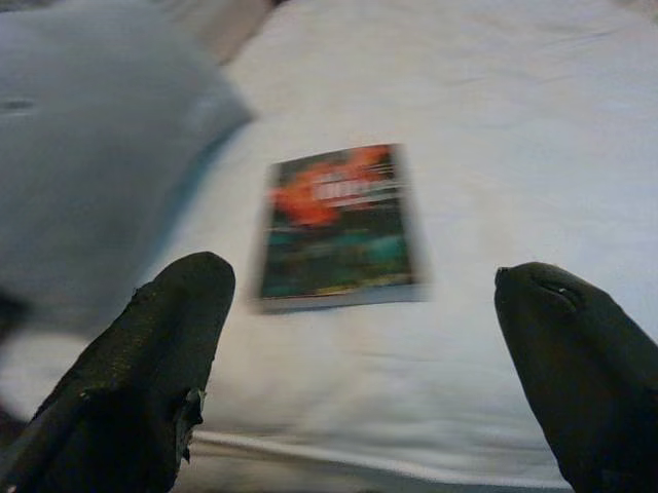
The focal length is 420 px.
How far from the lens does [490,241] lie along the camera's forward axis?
1.213 feet

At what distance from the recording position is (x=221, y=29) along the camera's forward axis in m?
0.840

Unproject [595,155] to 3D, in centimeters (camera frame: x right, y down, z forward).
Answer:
(27.2, -9.6, 43.6)

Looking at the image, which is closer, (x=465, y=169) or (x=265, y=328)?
(x=265, y=328)

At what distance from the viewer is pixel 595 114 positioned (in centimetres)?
49.1

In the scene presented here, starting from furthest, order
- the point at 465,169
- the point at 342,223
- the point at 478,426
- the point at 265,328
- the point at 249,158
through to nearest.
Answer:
the point at 249,158, the point at 465,169, the point at 342,223, the point at 265,328, the point at 478,426

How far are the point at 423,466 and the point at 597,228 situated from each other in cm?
24.7

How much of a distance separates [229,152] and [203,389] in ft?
1.619

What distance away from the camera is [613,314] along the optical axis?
0.233 ft

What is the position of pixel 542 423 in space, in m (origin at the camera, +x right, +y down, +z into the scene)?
(0.040, 0.034, 0.081)

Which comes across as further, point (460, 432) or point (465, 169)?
point (465, 169)

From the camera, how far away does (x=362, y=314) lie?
33.7cm

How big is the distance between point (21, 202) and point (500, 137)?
0.467 metres

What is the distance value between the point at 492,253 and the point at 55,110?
0.377 m

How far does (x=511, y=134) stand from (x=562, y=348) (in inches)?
18.49

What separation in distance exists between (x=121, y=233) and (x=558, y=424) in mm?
373

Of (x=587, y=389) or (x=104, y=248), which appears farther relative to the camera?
(x=104, y=248)

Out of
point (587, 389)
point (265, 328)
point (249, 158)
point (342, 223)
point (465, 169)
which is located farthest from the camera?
point (249, 158)

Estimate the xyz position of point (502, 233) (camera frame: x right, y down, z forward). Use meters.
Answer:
(0.150, -0.013, 0.375)

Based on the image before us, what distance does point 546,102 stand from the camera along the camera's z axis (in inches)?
20.83

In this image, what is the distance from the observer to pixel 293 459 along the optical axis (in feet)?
1.102

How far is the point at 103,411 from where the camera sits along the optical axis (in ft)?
0.189

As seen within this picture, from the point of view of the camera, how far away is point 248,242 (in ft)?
1.338
